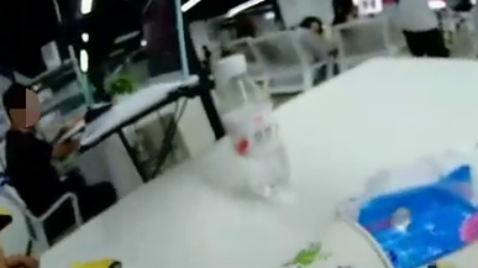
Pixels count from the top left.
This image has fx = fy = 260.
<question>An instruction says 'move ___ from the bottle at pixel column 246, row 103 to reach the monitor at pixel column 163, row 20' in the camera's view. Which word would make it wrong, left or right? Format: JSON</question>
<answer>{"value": "right"}</answer>
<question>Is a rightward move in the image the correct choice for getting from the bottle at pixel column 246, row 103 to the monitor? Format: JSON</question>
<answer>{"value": "no"}</answer>
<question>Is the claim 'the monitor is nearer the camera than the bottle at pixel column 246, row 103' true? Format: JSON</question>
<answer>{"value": "no"}</answer>
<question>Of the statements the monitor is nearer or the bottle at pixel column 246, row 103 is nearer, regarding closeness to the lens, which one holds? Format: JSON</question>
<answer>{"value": "the bottle is nearer"}</answer>
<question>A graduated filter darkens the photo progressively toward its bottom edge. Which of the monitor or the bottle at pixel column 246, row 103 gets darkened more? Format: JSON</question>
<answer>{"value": "the bottle"}</answer>
